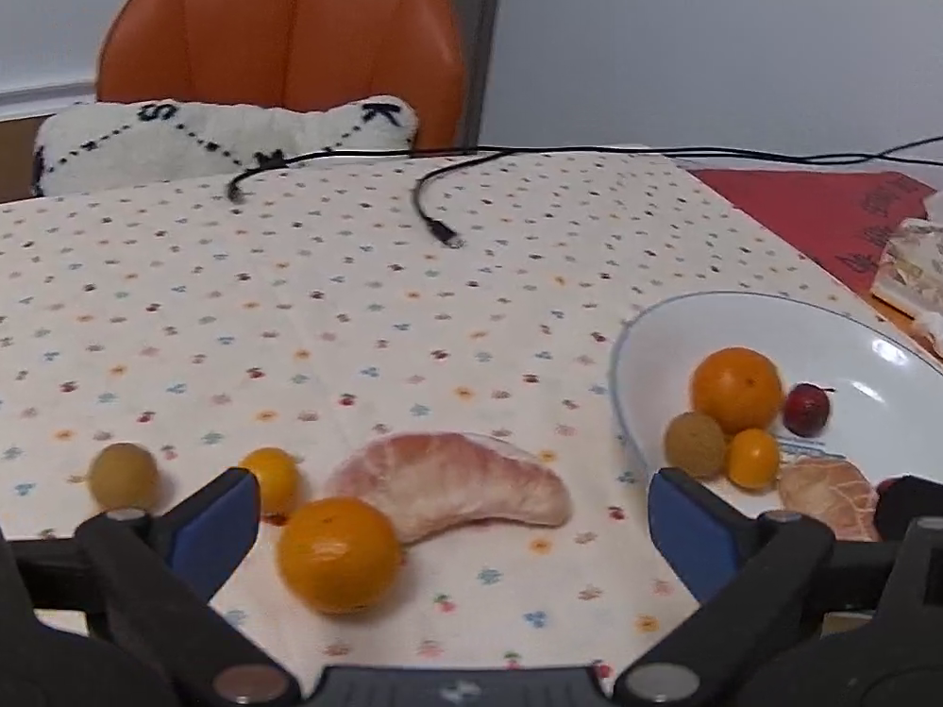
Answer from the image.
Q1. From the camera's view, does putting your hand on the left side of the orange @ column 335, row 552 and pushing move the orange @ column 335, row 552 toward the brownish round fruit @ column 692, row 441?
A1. Yes

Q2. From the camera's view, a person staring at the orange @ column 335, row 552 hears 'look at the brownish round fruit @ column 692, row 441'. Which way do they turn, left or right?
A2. Right

